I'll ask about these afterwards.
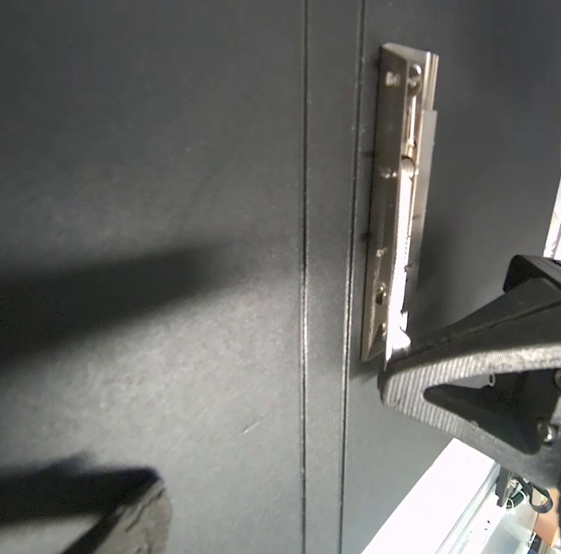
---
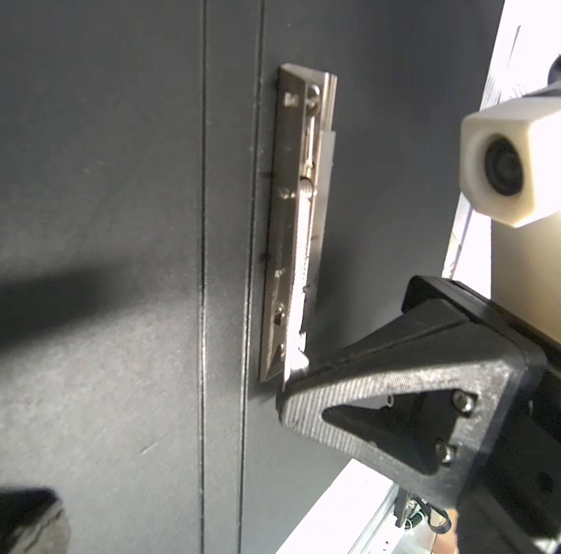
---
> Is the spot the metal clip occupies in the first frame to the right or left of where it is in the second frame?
right
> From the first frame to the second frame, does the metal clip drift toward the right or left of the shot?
left
